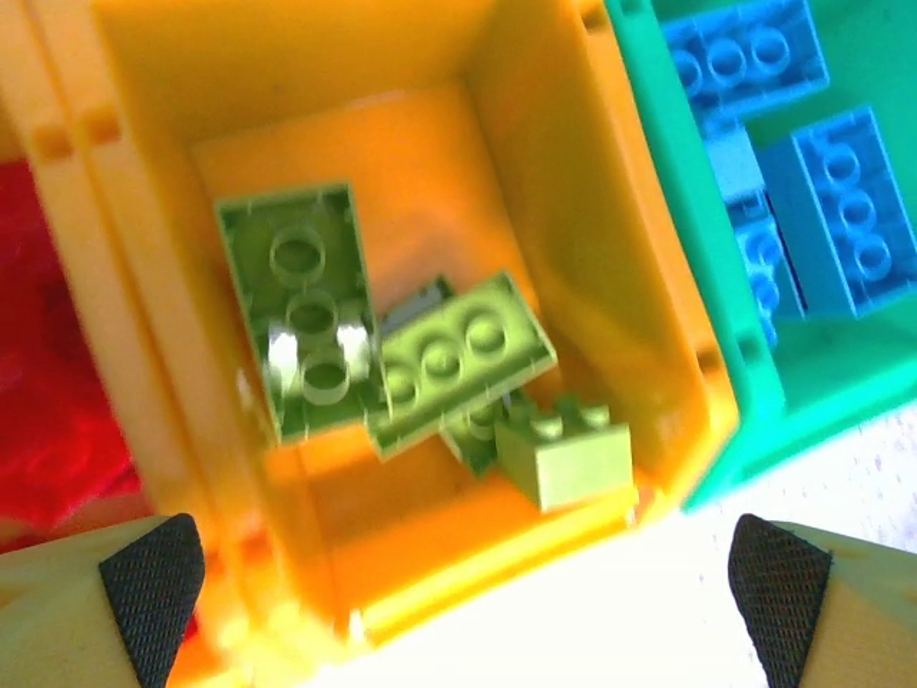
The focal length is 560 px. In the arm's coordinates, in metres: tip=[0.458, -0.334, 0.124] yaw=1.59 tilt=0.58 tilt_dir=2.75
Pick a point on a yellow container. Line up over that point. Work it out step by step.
Yellow container: at (479, 122)
Where the gripper would land: (391, 458)
Offset right in the picture ~ 0.029 m
Offset up in the picture ~ 0.121 m
Picture right, in the arm's axes = (cos(yaw), sin(yaw)) = (cos(1.59), sin(1.59)) = (-0.019, 1.000)
Picture up, in the arm's axes = (-sin(yaw), cos(yaw)) = (-1.000, -0.019)
Move = offset right * picture right + offset up * picture up = 0.029 * (-0.019, 1.000) + 0.121 * (-1.000, -0.019) = (-0.122, 0.027) m
Target = tip + move = (0.458, -0.334) + (-0.122, 0.027) = (0.336, -0.307) m
Length of the move = sqrt((-0.122)**2 + 0.027**2) = 0.125 m
Lined up before moving (within 0.02 m)? 0.125 >= 0.02, so no
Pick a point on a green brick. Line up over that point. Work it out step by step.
Green brick: at (294, 251)
Where the gripper would land: (391, 458)
Offset right in the picture ~ -0.031 m
Offset up in the picture ~ 0.059 m
Picture right, in the arm's axes = (cos(yaw), sin(yaw)) = (cos(1.59), sin(1.59)) = (-0.019, 1.000)
Picture up, in the arm's axes = (-sin(yaw), cos(yaw)) = (-1.000, -0.019)
Move = offset right * picture right + offset up * picture up = -0.031 * (-0.019, 1.000) + 0.059 * (-1.000, -0.019) = (-0.058, -0.032) m
Target = tip + move = (0.458, -0.334) + (-0.058, -0.032) = (0.400, -0.366) m
Length of the move = sqrt((-0.058)**2 + (-0.032)**2) = 0.066 m
Lined up before moving (within 0.02 m)? 0.066 >= 0.02, so no
